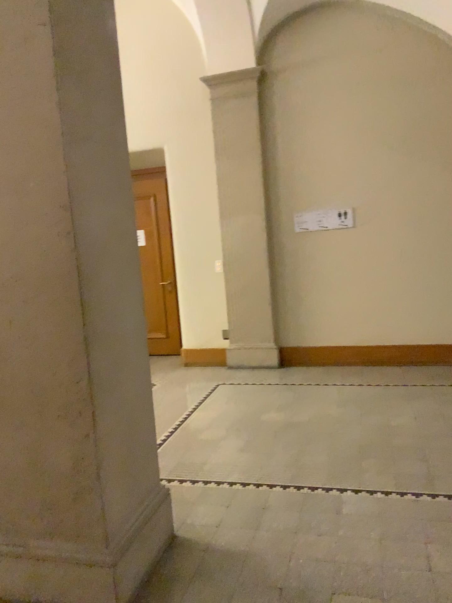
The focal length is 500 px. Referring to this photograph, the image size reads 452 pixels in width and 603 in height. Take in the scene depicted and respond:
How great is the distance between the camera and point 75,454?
6.50 feet

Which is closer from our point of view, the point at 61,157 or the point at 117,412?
the point at 61,157

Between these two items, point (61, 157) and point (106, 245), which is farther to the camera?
point (106, 245)

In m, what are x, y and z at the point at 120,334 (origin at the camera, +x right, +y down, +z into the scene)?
(-0.46, 0.17, 2.18)

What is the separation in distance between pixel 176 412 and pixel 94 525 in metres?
2.32

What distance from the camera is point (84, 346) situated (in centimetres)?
192

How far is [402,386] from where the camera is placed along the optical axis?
459 cm

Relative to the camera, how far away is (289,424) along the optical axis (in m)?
3.87

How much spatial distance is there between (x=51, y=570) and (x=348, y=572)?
1241mm

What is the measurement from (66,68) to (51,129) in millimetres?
251

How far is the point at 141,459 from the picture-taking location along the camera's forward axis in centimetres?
222

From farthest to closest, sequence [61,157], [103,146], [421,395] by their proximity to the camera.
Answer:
[421,395] > [103,146] > [61,157]

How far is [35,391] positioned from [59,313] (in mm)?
344

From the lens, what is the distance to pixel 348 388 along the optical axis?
15.2 feet

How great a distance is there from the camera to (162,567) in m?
2.25

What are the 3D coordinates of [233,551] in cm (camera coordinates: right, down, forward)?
(4, 119, 232)

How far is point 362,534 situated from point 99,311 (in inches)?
63.9

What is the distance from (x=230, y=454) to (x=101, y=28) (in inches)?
103

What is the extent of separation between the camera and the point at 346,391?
4578 millimetres

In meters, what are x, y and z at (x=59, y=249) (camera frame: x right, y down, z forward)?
(-0.63, -0.17, 1.90)

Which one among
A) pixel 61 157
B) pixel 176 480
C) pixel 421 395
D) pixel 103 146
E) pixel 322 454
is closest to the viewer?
pixel 61 157

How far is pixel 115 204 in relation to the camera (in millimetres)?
2184

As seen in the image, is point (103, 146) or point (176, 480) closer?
point (103, 146)
